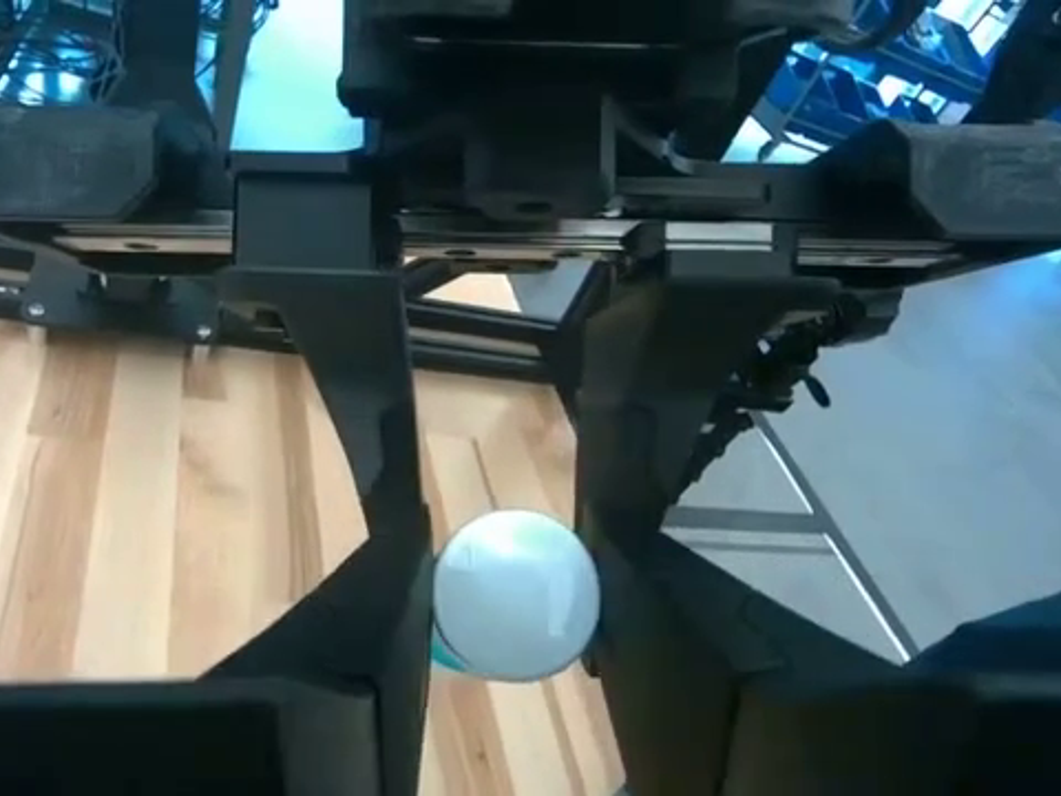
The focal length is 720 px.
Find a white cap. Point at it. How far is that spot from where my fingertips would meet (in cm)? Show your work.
Where the fingertips would meet: at (513, 530), depth ≈ 11.0 cm
White cap: at (518, 578), depth ≈ 9.0 cm
Ahead = object depth - fingertip depth = 9.0 - 11.0 = -2.0 cm
Right of the fingertips ≈ -0.1 cm
Down from the fingertips ≈ 0.3 cm
Straight-line distance = √(ahead² + right² + down²) = √((-2.0)² + (-0.1)² + 0.3²) = 2.0 cm
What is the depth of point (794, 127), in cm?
409.8
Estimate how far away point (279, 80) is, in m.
2.756
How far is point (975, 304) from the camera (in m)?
3.844
